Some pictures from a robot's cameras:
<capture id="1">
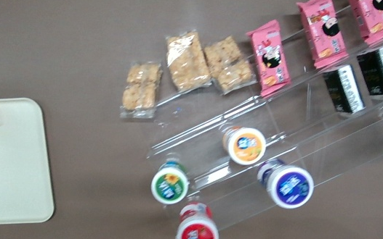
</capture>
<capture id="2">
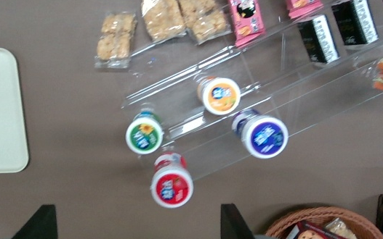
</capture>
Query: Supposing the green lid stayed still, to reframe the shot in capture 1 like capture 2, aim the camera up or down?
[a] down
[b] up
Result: [a]
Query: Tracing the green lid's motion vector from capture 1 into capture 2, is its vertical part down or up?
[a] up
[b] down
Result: [a]
